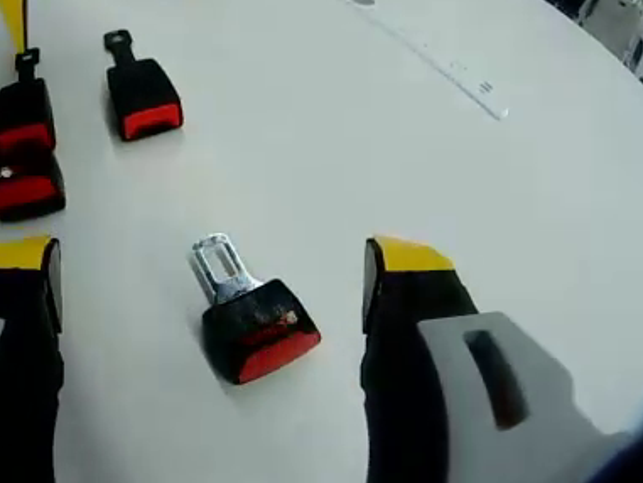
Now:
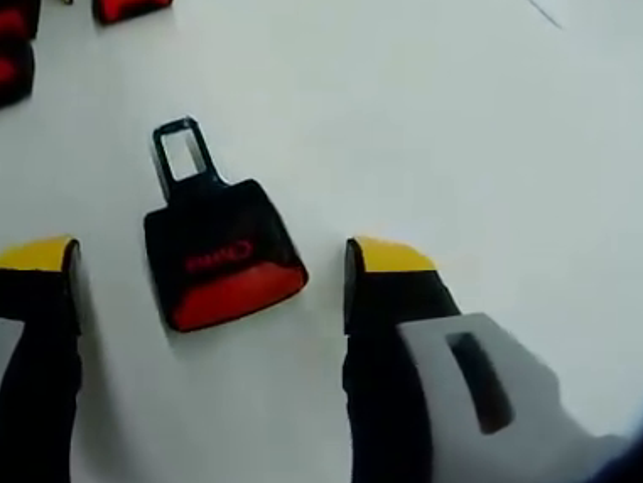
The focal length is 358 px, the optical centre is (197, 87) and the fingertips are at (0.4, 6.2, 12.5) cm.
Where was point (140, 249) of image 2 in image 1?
[194, 339]
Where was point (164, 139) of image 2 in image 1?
[202, 252]
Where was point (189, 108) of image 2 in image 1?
[218, 226]
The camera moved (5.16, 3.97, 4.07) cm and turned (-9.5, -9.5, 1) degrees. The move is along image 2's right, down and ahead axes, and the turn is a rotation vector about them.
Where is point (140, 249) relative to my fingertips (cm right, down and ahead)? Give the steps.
Match in image 1: (194, 339)
Lens distortion: large, but it mostly cancels out here
With the camera's turn undone = (194, 339) rotated by (9.5, 9.5, -1) degrees = (255, 261)
Disparity in x = 255 - 140 = 115 px
Pixels from centre = 255 - 197 = 58 px
Depth = (focal length · move right - pixels from centre · move ahead) / disparity = (358 · 5.16 - 58 · 4.07) / 115 = (1847.28 - 236.06) / 115 = 1611.22 / 115 = 14.0 cm
Right of the camera ≈ -2.4 cm
Down from the camera ≈ 6.9 cm
Offset = (right, down, depth) - fingertips = (-2.4, 6.9, 14.0) - (0.4, 6.2, 12.5) = (-2.8, 0.7, 1.5) cm
Would closing now pinch that exact spot? maybe
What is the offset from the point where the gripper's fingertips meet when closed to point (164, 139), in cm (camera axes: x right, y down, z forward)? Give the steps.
Match in image 1: (202, 252)
Lens distortion: small
With the camera's turn undone = (202, 252) rotated by (9.5, 9.5, -1) degrees = (262, 186)
Disparity in x = 262 - 164 = 98 px
Pixels from centre = 262 - 197 = 65 px
Depth = (focal length · move right - pixels from centre · move ahead) / disparity = (358 · 5.16 - 65 · 4.07) / 98 = (1847.28 - 264.55) / 98 = 1582.73 / 98 = 16.2 cm
Right of the camera = (x - centre x) · depth / focal length = (164 - 197) · 16.2 / 358 = -1.5 cm
Down from the camera = (y - centre y) · depth / focal length = (139 - 87) · 16.2 / 358 = 2.4 cm
Offset = (right, down, depth) - fingertips = (-1.5, 2.4, 16.2) - (0.4, 6.2, 12.5) = (-1.9, -3.8, 3.7) cm
Would closing now pinch that exact spot? no
